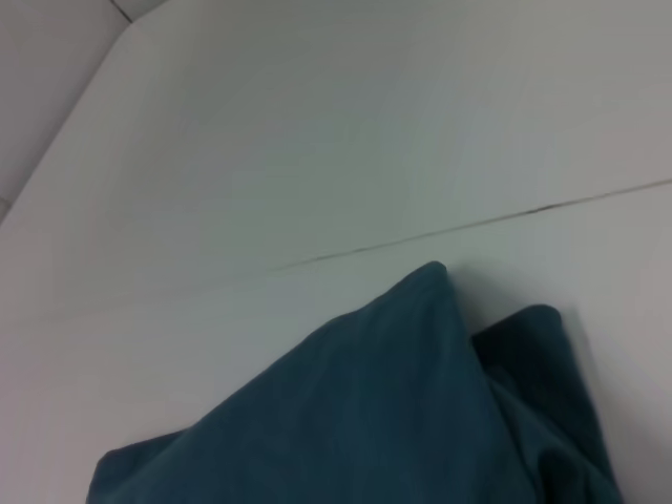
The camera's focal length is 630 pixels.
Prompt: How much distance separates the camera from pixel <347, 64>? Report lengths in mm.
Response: 563 mm from the camera.

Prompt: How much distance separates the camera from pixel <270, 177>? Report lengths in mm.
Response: 522 mm from the camera.

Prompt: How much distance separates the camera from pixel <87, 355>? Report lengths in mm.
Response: 515 mm from the camera.

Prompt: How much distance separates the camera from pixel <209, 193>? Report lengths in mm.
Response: 566 mm from the camera.

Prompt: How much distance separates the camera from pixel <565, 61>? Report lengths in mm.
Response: 399 mm from the camera.

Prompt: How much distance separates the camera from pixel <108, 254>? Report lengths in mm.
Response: 607 mm from the camera.

